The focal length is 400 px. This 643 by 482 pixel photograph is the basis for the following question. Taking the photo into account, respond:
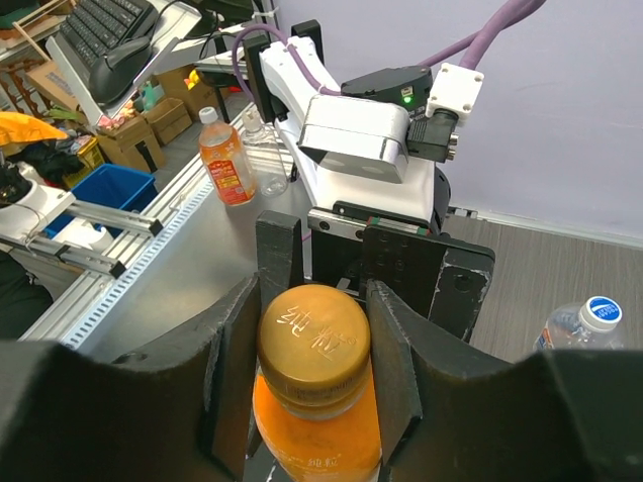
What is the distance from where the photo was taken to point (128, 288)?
74.3 cm

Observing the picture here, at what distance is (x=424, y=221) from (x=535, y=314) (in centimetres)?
48.8

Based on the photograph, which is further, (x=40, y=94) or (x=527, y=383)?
(x=40, y=94)

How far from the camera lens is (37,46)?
103.77 inches

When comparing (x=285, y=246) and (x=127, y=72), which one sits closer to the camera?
(x=285, y=246)

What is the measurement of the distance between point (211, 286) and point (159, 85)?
257.8 centimetres

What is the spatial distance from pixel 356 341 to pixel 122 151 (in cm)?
245.5

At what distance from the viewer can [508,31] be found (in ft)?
1.779

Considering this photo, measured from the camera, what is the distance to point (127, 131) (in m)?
2.219

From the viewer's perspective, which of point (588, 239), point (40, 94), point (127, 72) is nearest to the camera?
point (127, 72)

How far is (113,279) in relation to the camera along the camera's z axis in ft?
2.500

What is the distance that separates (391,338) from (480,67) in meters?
0.622

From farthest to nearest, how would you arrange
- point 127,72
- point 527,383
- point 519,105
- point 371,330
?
1. point 519,105
2. point 127,72
3. point 371,330
4. point 527,383

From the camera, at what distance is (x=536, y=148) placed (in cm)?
64.8

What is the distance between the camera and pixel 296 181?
868mm

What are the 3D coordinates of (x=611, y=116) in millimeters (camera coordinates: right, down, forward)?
(420, -180, 565)

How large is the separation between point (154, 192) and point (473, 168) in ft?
4.264

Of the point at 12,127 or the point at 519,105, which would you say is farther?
the point at 12,127

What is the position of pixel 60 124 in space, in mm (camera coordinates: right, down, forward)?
(-1670, -742, 2506)

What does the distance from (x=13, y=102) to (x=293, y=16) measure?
2.945 m

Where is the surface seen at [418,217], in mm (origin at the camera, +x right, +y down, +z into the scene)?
(46, -11, 191)

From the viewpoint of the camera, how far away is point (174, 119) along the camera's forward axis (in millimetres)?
2588

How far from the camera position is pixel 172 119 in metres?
2.572
